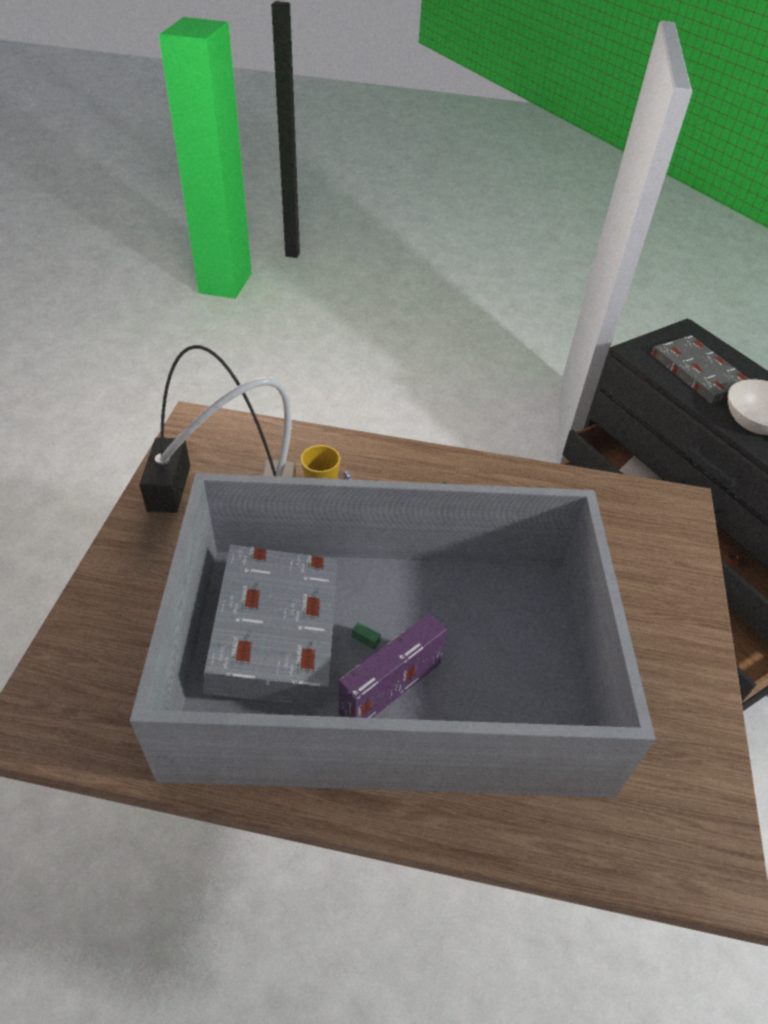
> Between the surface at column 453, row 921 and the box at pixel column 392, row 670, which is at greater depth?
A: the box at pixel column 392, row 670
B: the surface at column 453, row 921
B
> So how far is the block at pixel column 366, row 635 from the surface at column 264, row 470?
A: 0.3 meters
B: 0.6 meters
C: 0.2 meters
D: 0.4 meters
D
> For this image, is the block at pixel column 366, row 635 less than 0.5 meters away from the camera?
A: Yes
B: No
B
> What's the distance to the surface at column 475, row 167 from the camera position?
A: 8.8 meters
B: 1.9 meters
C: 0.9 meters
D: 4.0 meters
D
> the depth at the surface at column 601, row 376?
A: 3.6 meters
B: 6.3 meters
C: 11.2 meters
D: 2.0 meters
D
